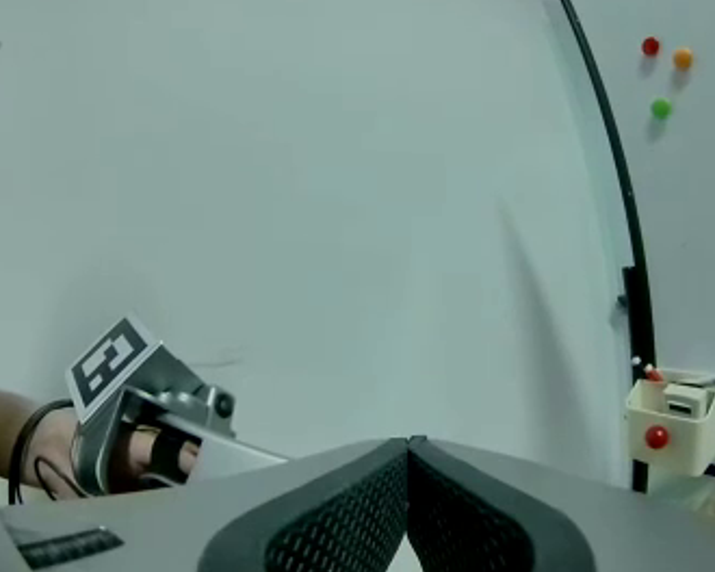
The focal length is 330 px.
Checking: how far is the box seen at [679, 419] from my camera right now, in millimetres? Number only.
266
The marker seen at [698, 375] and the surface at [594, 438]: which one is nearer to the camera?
marker seen at [698, 375]
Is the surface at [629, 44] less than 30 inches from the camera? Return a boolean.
true
